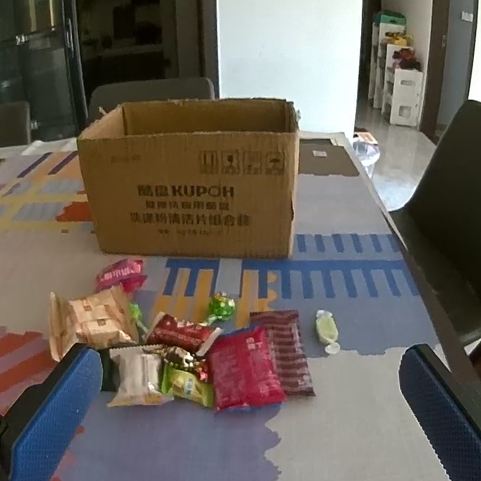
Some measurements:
**how wide is the red packet at column 246, row 381, more than 2.3cm? Return a boolean.**
true

**Measure the red packet at column 246, row 381 to the box at column 191, row 179, straight line. (Unit: centimeters) Leave out the unit.**
20.2

